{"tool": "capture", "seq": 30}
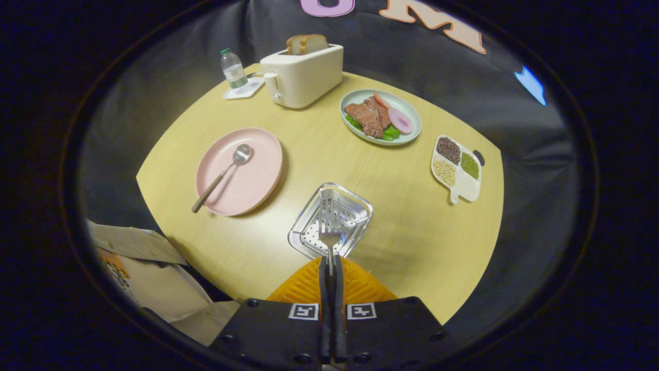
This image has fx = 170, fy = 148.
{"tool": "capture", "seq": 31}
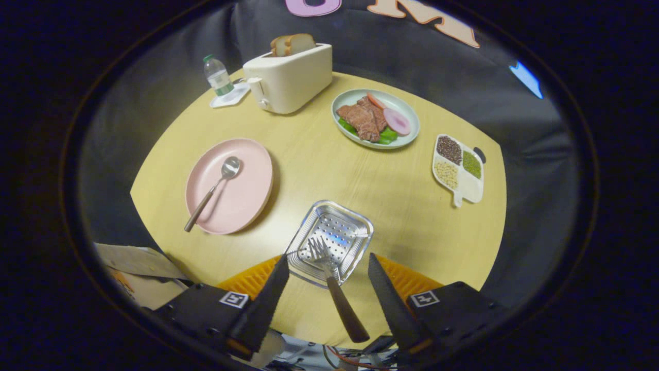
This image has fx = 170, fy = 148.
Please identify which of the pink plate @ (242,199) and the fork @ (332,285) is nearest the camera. fork
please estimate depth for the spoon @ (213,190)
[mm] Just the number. 271
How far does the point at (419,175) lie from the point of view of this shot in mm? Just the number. 307
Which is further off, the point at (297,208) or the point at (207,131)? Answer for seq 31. point at (207,131)
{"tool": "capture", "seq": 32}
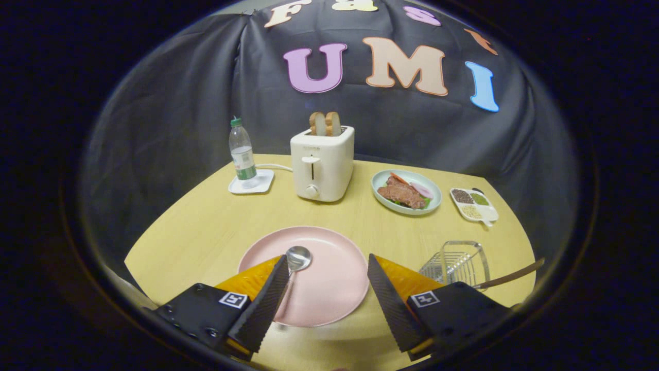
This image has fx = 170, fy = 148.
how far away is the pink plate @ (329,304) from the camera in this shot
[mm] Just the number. 194
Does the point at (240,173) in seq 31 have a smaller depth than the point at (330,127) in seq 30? yes
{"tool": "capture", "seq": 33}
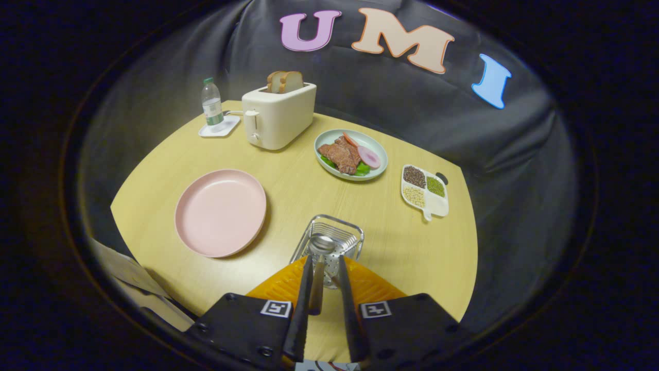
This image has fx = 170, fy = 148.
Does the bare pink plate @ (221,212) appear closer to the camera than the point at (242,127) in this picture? yes
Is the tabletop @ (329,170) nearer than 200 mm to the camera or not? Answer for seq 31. no
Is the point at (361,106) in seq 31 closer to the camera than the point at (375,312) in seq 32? no
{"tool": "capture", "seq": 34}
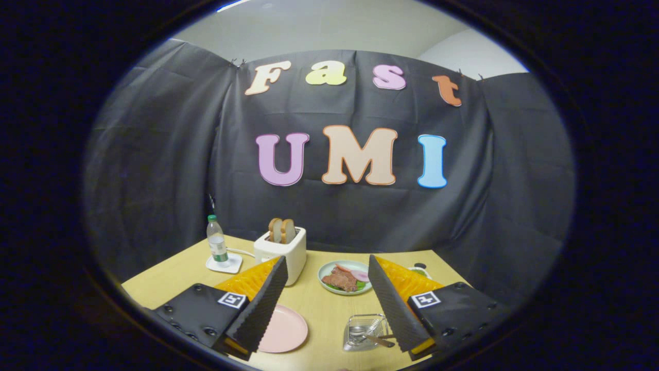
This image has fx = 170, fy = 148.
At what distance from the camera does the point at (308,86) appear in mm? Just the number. 757
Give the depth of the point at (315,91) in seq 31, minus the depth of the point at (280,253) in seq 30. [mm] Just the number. 71
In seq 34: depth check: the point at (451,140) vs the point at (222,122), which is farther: point at (222,122)
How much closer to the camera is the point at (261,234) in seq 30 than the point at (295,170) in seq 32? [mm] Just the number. 94
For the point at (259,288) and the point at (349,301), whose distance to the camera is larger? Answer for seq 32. point at (349,301)
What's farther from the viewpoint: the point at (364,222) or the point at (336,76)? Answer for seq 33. point at (336,76)
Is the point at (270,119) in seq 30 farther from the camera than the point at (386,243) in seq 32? yes
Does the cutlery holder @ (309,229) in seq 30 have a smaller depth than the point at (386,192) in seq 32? yes
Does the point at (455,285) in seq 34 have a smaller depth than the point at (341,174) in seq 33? yes
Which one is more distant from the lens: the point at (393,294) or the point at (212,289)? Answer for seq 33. point at (212,289)
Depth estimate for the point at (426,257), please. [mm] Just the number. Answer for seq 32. 268
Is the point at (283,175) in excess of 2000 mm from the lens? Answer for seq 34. no
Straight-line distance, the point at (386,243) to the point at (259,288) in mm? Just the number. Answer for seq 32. 276
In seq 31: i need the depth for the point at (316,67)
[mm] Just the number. 281
